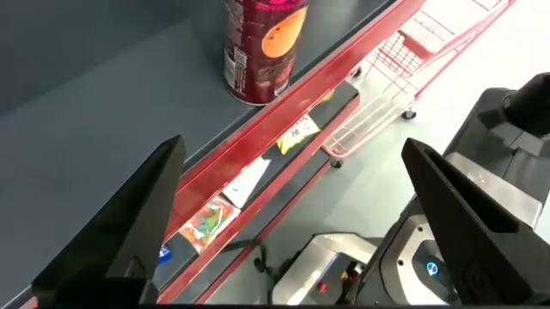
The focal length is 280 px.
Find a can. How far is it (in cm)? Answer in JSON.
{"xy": [264, 21], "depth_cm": 19.9}
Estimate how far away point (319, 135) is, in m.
0.772
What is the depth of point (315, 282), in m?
0.892
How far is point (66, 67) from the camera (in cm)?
26.6
